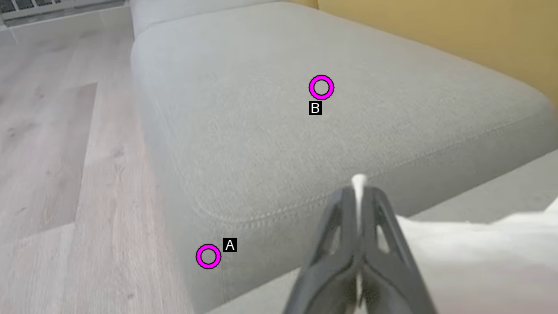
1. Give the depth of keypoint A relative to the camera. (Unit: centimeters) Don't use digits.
Forty-six centimetres.
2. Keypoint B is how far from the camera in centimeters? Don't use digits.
Sixty-three centimetres.
